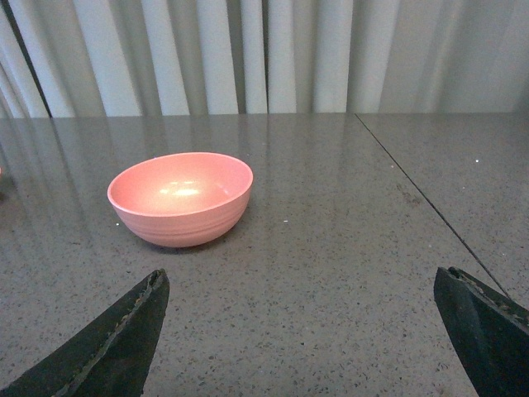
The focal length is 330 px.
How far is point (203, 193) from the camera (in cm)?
38.2
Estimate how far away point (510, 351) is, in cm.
7.3
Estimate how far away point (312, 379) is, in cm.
20.2
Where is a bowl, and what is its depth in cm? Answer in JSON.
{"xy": [180, 199], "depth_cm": 37.7}
